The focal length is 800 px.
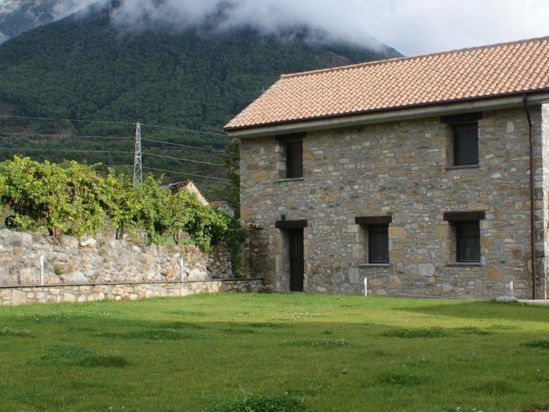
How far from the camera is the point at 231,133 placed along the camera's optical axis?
80.4 feet

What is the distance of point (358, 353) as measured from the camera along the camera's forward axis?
8311mm

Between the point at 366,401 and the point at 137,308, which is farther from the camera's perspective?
the point at 137,308

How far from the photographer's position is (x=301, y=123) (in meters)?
22.9

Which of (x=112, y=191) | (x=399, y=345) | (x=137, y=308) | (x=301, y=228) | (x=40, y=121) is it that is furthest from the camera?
(x=40, y=121)

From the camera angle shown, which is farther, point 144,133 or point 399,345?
point 144,133

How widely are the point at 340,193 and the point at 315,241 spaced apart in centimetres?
165

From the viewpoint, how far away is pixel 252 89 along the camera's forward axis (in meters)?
54.2

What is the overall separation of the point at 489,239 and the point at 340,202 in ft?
15.1

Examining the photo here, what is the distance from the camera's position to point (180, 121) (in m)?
54.4

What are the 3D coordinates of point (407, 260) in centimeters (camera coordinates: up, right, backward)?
(-146, 357, -2122)

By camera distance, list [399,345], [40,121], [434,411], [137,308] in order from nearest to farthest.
[434,411]
[399,345]
[137,308]
[40,121]

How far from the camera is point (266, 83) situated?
179ft

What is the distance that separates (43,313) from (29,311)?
2.43 feet

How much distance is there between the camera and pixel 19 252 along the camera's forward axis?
17.0 m

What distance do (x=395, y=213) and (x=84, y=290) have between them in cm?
838

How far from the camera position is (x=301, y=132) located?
2344 cm

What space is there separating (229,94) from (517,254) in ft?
126

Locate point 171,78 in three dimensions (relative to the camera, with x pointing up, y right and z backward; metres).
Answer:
(9.22, -7.32, -59.03)

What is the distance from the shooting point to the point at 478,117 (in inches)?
795

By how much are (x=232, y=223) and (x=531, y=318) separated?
11.1 metres

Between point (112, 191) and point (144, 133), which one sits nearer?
point (112, 191)

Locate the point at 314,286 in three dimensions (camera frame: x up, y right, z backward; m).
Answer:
(-2.33, 1.15, -23.12)
